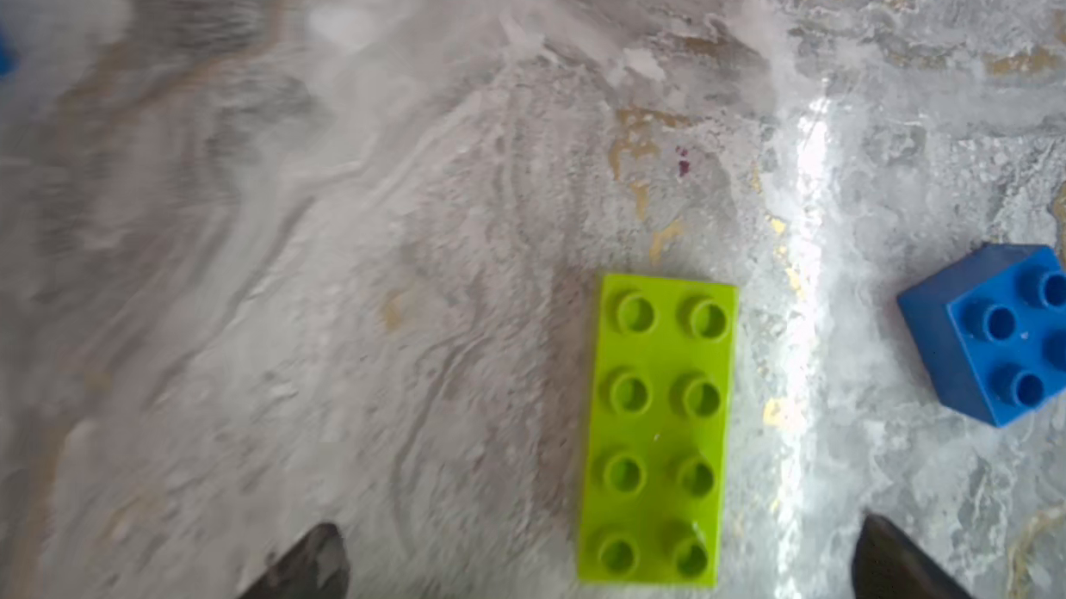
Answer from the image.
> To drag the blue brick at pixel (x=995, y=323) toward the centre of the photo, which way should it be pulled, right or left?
left
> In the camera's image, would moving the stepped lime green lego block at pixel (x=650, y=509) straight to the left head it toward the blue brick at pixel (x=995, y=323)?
no
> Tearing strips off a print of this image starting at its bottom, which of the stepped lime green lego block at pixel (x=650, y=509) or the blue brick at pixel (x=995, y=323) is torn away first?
the stepped lime green lego block
